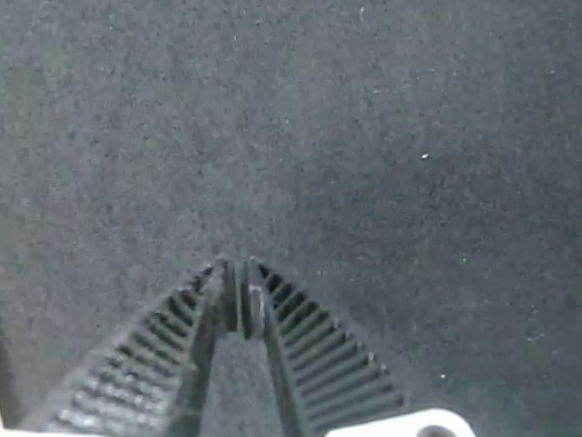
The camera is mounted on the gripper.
I'd like the distance from the camera to the point at (267,400). Report lengths in centimeters. Answer: 15.5 centimeters
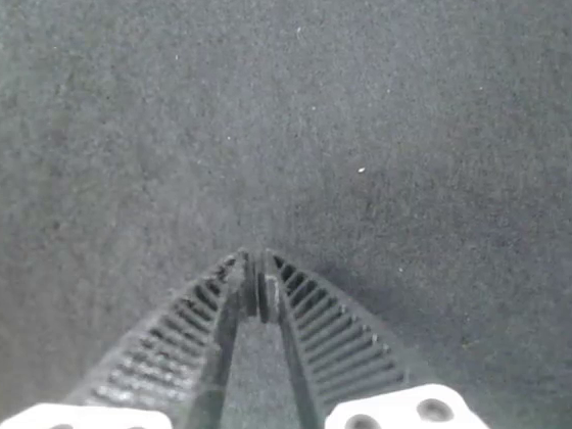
I'd like the distance from the camera to the point at (116,40). Report lengths in centimeters. Answer: 14.2 centimeters
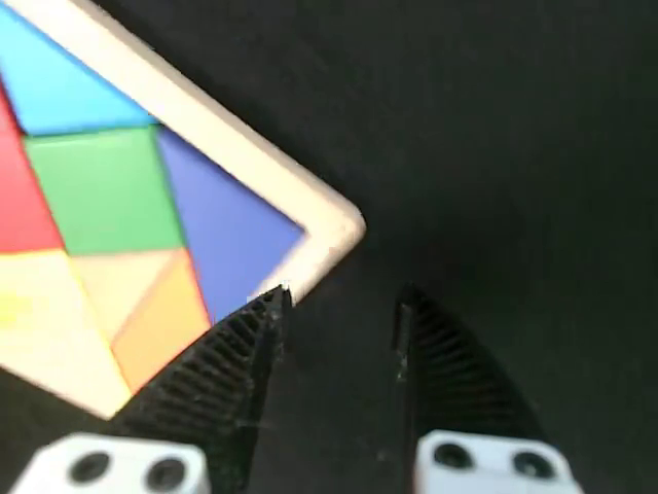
I'd like the distance from the camera to the point at (477,323). Report lengths in centimeters. Answer: 15.3 centimeters
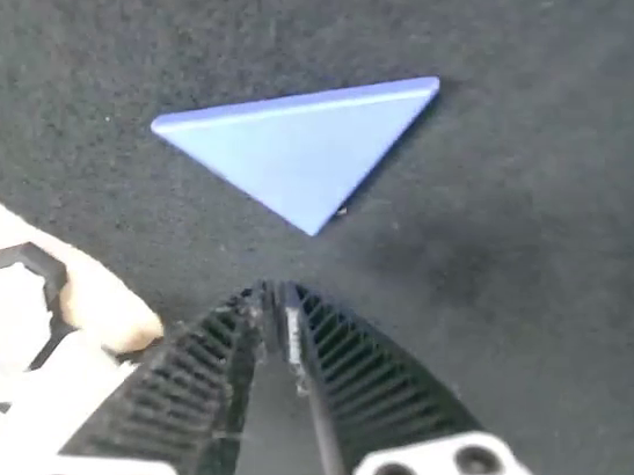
I'd like the distance from the camera to the point at (113,209). Report lengths in centimeters. Answer: 14.9 centimeters
